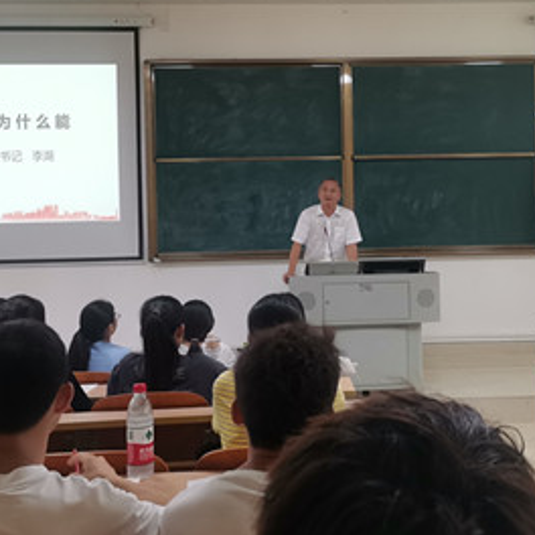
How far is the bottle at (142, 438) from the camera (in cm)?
180.0
